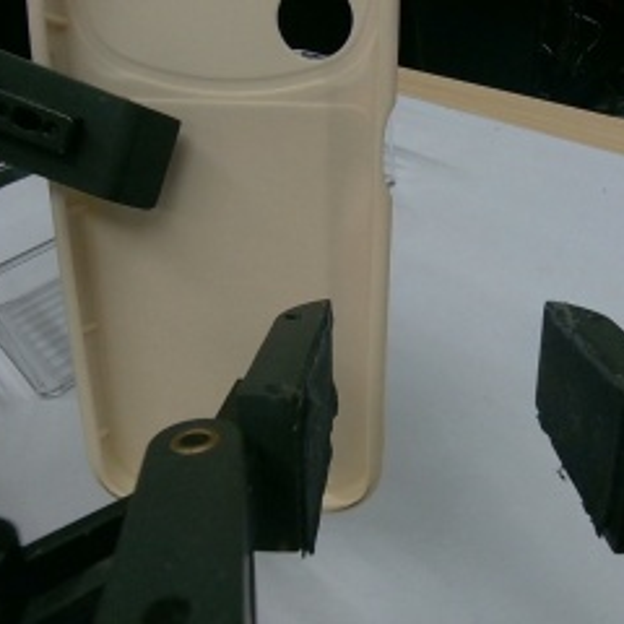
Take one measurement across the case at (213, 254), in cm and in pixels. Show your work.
Real size: about 8.1 cm
Opposite edges: (61, 254), (386, 254)
Size in pixels = 386 - 61 = 325 px
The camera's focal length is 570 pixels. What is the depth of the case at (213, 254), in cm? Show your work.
Distance from the camera = focal length * real size / size in pixels = 570 * 8.1 / 325 = 14.2 cm
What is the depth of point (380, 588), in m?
0.191
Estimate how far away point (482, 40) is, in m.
1.499
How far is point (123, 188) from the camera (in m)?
0.127
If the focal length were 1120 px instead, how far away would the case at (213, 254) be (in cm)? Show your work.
Distance from the camera = focal length * real size / size in pixels = 1120 * 8.1 / 325 = 27.9 cm
